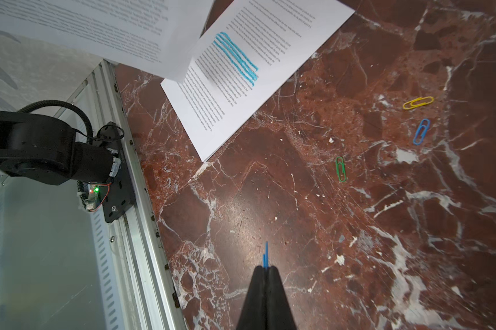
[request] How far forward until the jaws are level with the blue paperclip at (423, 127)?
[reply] 140 millimetres along the approach axis.
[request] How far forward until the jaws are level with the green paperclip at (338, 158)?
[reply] 149 millimetres along the approach axis.
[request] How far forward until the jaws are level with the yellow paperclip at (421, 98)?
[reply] 159 millimetres along the approach axis.
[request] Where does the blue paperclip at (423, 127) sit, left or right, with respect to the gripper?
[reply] The blue paperclip at (423, 127)? right.
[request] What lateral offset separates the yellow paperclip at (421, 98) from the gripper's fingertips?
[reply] Something like 171 millimetres right.
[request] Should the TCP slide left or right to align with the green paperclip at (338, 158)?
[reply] Looks like right.
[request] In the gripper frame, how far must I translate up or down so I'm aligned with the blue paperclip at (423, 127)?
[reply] Moving 27 millimetres up aligns it.
